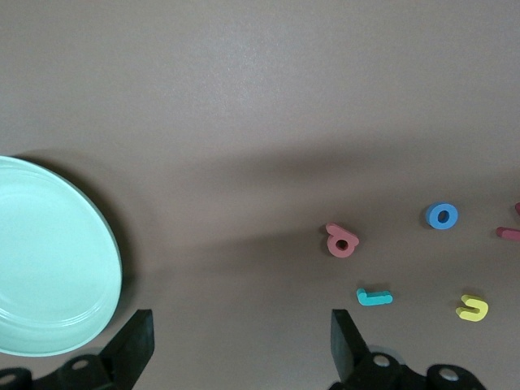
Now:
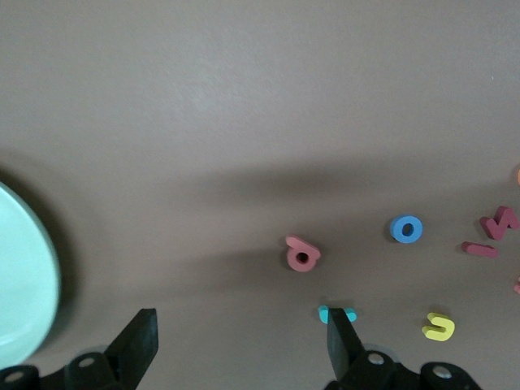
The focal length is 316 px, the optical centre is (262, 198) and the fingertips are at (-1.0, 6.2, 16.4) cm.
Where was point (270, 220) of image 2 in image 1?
[311, 209]
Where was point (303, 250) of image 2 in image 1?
[343, 237]
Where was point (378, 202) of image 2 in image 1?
[414, 191]
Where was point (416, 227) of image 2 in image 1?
[451, 214]
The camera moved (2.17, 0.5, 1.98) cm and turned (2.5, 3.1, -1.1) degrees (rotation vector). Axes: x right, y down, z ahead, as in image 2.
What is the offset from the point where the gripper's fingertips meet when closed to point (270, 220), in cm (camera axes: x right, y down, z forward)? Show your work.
In image 1: (311, 209)
Lens distortion: small
Corrected for the turn = (311, 209) rotated by (-2.5, -3.1, 1.1) degrees = (293, 223)
Parallax in x = 293 − 270 = 23 px
Pixels from centre = 293 − 262 = 31 px
Depth = (focal length × move right − pixels from centre × move ahead) ÷ parallax = (316 × 2.17 − 31 × 1.98) ÷ 23 = (685.72 − 61.38) ÷ 23 = 624.34 ÷ 23 = 27.1 cm
Right of the camera = (x − centre x) × depth ÷ focal length = (270 − 262) × 27.1 ÷ 316 = 0.7 cm
Down from the camera = (y − centre y) × depth ÷ focal length = (220 − 198) × 27.1 ÷ 316 = 1.9 cm
Offset = (right, down, depth) − fingertips = (0.7, 1.9, 27.1) − (-1.0, 6.2, 16.4) = (1.7, -4.3, 10.7) cm
Would the fingertips close on that exact spot? no
